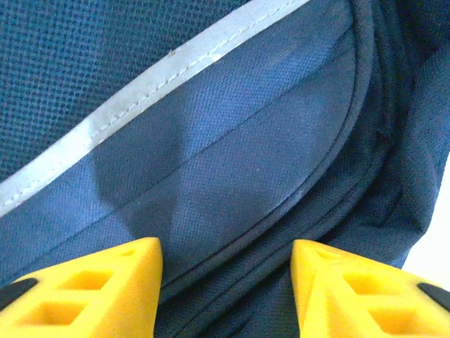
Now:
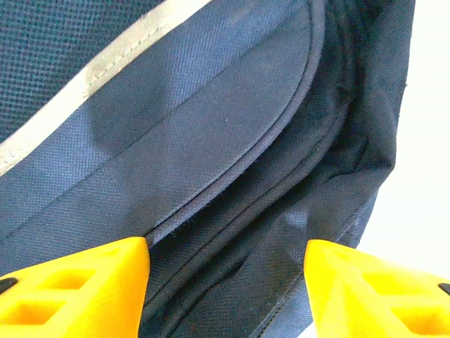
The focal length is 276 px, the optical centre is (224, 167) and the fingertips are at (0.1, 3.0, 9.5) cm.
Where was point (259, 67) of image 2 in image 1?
[296, 114]
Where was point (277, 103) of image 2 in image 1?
[314, 156]
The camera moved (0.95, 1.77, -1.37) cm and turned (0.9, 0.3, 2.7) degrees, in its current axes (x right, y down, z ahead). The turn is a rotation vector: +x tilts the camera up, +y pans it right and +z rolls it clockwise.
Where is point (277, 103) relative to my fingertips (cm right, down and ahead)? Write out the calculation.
In image 1: (314, 156)
Lens distortion: small
With the camera's turn undone = (314, 156) rotated by (-0.9, -0.3, -2.7) degrees = (312, 156)
Parallax in y = 156 - 103 = 53 px
Pixels from centre = 156 - 167 = -11 px
Depth = (focal length * move down - pixels from centre * move ahead) / parallax = (276 * 1.77 - (-11) * (-1.37)) / 53 = (488.52 - 15.07) / 53 = 473.45 / 53 = 8.9 cm
Right of the camera = (x - centre x) * depth / focal length = (277 - 224) * 8.9 / 276 = 1.7 cm
Down from the camera = (y - centre y) * depth / focal length = (103 - 167) * 8.9 / 276 = -2.1 cm
From the fingertips = (right, down, depth) - fingertips = (1.7, -2.1, 8.9) - (0.1, 3.0, 9.5) = (1.6, -5.1, -0.6) cm
Would the fingertips close on that exact spot? no
